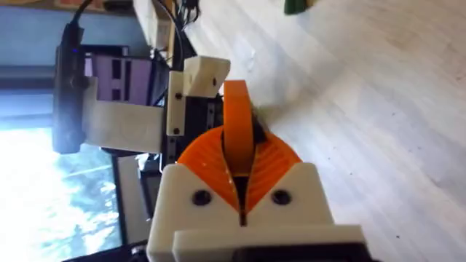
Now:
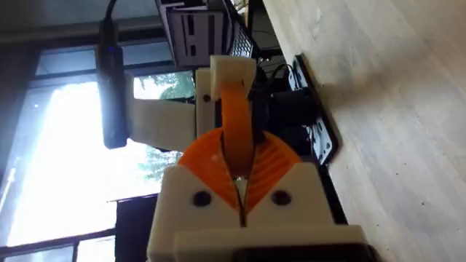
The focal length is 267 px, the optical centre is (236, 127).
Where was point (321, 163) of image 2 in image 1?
hidden
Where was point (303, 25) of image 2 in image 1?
[238, 62]
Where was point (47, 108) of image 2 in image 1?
out of view
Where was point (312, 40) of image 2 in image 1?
[247, 73]
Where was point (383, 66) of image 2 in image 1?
[309, 80]
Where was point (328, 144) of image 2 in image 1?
hidden
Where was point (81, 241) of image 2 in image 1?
out of view
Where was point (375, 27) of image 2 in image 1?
[301, 53]
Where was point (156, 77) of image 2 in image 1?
hidden
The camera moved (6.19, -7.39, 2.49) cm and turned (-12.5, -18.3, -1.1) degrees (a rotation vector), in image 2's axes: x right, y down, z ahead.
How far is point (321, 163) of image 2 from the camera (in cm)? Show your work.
Same point in image 1: hidden, so can't triangulate
Estimated depth ≈ 43.8 cm
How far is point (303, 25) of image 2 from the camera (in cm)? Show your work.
Same point in image 1: (238, 62)
Lens distortion: small
Without the rotation = (238, 62) rotated by (12.5, 18.3, 1.1) degrees = (333, -10)
Parallax in y = -10 - 25 = -35 px
Pixels from centre = -10 - 127 = -137 px
Depth = (focal length · move down - pixels from centre · move ahead) / parallax = (267 · (-7.39) - (-137) · 2.49) / (-35) = (-1973.13 - (-341.13)) / (-35) = -1632 / (-35) = 46.6 cm
